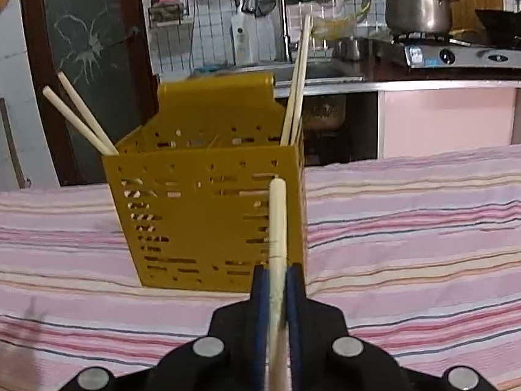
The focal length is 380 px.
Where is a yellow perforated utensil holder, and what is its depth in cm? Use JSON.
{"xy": [190, 176], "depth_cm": 26.3}
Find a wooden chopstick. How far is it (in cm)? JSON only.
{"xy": [109, 146], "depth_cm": 26.9}
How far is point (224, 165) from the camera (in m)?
0.256
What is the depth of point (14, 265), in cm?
33.7
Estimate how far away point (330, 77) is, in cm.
110.8
